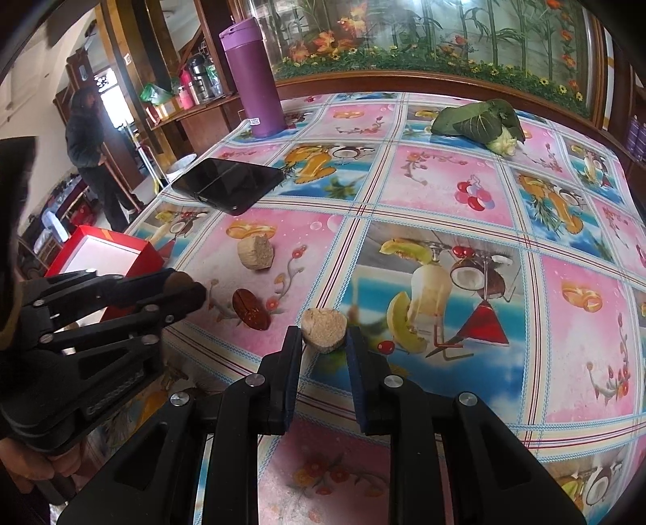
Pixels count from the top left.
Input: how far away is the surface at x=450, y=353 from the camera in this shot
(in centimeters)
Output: Its depth is about 11.8cm.
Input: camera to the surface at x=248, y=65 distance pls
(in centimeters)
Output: I'd say 27.5cm.
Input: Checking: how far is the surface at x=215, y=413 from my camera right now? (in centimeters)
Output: Maybe 6.5cm.
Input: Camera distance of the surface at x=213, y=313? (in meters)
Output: Around 0.166m.
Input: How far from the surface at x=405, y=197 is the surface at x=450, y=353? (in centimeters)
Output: Roughly 14.0cm in a straight line.
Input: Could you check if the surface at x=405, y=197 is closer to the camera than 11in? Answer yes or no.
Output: yes
